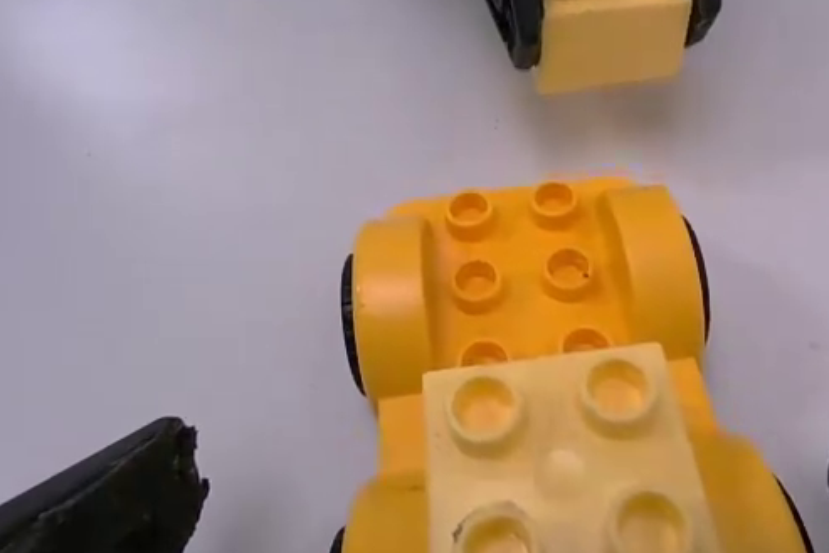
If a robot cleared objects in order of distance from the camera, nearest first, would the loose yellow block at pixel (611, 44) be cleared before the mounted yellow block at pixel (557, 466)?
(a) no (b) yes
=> (a) no
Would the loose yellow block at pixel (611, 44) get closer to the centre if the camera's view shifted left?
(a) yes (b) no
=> (b) no
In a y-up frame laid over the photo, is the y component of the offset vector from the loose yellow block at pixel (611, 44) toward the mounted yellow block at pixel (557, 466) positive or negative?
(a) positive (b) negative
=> (b) negative
